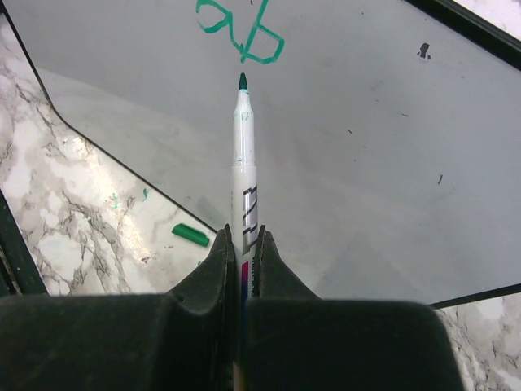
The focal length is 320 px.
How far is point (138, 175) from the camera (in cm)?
37.6
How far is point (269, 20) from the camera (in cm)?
14.3
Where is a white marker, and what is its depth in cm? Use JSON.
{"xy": [245, 227], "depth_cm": 12.0}
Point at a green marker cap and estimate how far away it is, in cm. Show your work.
Location: (181, 230)
Edges: (174, 226), (208, 241)
Span in the image = √((208 - 174)² + (241 - 226)²) = 37 px
Physical span ≈ 4.2 cm
Depth = focal length × physical span / span in the image = 320 × 4.2 / 37 = 36.3 cm
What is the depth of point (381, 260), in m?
0.231
